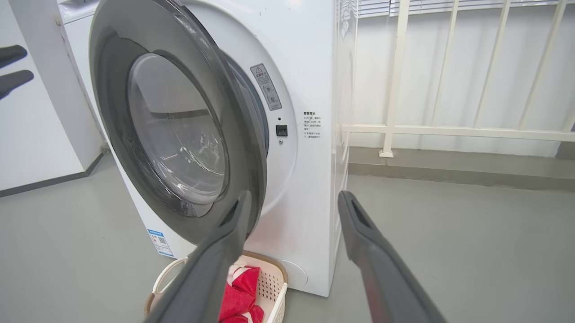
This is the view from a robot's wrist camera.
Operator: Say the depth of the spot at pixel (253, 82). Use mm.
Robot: 403 millimetres
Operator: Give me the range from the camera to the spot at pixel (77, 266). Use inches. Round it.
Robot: 29 inches
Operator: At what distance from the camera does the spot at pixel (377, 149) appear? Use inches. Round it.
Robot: 50 inches
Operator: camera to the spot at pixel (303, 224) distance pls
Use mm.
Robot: 476 millimetres
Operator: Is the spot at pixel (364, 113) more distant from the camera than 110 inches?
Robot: no
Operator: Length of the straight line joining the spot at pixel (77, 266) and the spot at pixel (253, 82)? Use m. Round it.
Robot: 0.94 metres
